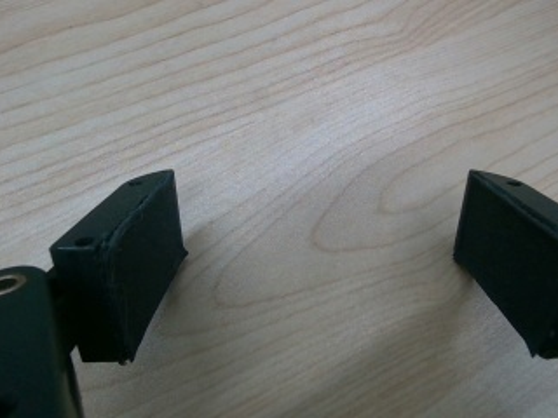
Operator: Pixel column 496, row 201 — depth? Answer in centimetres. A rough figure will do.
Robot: 8 cm
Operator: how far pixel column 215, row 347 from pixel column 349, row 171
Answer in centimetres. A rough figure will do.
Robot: 6 cm
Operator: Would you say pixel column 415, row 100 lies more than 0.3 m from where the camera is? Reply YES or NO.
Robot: NO
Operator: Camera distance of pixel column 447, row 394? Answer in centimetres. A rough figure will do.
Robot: 9 cm
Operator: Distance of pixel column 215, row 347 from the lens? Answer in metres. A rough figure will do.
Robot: 0.09 m
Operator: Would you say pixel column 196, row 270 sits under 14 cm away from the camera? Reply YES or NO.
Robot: YES
